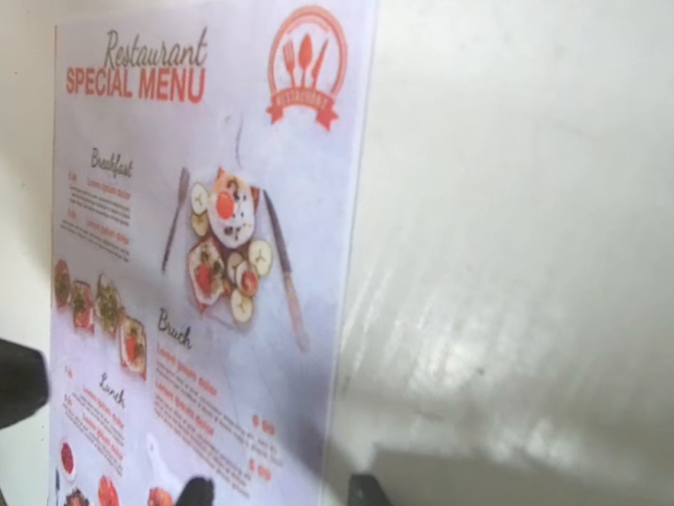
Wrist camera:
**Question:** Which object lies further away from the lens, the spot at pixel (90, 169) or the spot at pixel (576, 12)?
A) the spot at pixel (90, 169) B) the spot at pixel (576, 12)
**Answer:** A

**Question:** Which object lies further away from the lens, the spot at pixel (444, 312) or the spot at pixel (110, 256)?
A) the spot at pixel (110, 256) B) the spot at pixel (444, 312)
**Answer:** A

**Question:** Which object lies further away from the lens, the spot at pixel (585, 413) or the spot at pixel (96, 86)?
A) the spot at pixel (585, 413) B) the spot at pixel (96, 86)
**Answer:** B

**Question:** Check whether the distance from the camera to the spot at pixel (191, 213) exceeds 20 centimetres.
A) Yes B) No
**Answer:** B

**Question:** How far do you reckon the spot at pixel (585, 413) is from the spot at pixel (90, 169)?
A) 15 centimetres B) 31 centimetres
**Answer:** A

